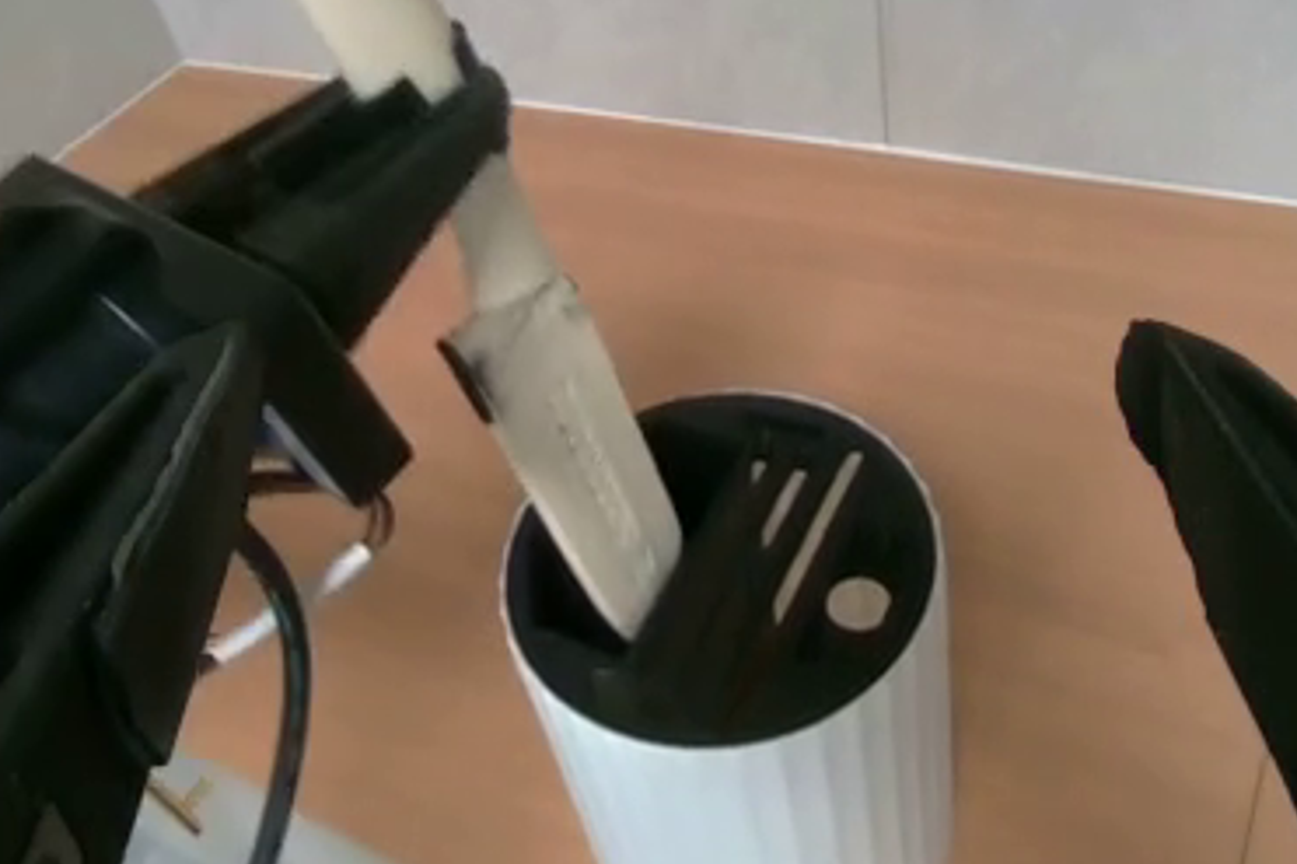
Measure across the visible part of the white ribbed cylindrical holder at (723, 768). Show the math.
True span ≈ 13.5 cm
Endpoints: (582, 812), (950, 700)
Span in the image = √((950 - 582)² + (812 - 700)²) = 385 px
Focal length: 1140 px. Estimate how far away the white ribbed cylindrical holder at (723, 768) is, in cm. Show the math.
Distance = focal length × true span / span in the image = 1140 × 13.5 / 385 = 40.0 cm
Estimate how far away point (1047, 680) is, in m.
0.55
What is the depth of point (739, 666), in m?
0.37
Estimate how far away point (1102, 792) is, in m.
0.50
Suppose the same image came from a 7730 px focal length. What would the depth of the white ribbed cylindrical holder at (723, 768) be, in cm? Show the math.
Distance = focal length × true span / span in the image = 7730 × 13.5 / 385 = 271.1 cm
